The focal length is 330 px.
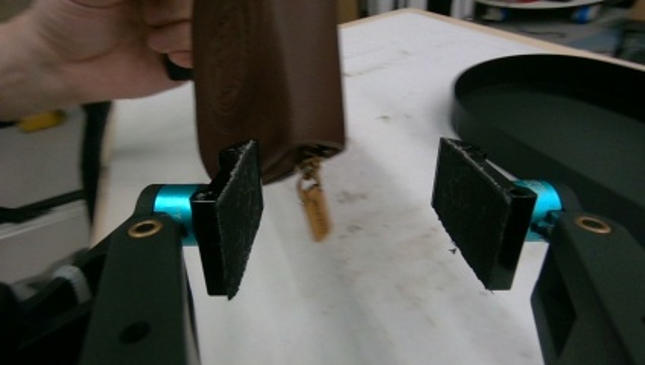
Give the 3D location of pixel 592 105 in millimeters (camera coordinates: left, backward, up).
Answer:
(-242, -294, 68)

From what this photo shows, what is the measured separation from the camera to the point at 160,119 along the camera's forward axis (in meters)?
0.382

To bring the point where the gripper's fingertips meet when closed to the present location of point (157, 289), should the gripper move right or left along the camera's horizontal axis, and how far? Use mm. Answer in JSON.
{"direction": "left", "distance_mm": 37}

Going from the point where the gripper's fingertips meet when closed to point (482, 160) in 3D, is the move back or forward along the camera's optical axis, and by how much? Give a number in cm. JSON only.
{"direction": "back", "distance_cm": 2.1}

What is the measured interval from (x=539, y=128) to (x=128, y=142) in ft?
1.297

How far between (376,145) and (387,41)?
0.273 metres

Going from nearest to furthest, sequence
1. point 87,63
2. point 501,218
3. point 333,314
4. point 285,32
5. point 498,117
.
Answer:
point 501,218 → point 285,32 → point 333,314 → point 87,63 → point 498,117

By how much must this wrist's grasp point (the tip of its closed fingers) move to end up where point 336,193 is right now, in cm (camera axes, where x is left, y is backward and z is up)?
(-0.2, -13.4, -0.2)

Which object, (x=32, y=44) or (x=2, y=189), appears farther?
(x=2, y=189)

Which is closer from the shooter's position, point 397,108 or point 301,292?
point 301,292

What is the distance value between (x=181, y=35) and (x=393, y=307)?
0.205m

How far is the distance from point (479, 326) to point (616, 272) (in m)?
0.117

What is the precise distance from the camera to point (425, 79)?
0.377 meters

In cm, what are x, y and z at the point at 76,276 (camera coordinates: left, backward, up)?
(5.2, -7.0, -2.0)

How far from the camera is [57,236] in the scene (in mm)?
1227

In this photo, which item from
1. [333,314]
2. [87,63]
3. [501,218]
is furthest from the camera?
[87,63]

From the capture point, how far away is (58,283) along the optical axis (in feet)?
0.221

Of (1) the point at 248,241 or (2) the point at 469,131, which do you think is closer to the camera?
(1) the point at 248,241

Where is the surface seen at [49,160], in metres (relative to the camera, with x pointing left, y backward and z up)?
(1.406, -1.689, 0.111)

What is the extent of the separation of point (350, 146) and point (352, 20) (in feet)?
6.013

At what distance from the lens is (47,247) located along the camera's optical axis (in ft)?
3.905

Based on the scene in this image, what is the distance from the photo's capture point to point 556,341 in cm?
7.0

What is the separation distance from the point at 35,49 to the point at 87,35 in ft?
0.139

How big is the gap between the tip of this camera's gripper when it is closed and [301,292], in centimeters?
9.5

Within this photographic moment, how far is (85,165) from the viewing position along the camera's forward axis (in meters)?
0.316

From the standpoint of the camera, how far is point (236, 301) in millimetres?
187

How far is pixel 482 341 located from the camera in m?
0.155
